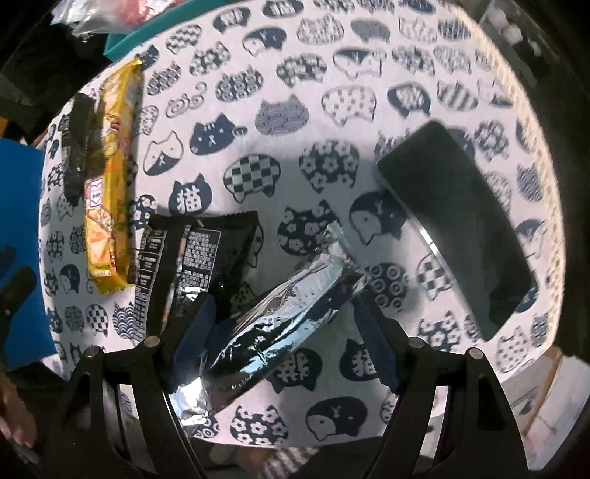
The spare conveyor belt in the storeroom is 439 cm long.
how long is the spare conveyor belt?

The spare conveyor belt is 439 cm long.

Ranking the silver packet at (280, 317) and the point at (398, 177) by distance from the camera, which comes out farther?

point at (398, 177)

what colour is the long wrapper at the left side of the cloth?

It's mostly yellow-orange.

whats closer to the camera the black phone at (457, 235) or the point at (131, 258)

black phone at (457, 235)

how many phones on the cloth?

Just one.

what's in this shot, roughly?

A robot gripper or hand-held gripper is over a cat-patterned cloth with several snack-like packets and a phone-like device on it.

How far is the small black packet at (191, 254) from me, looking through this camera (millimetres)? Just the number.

123

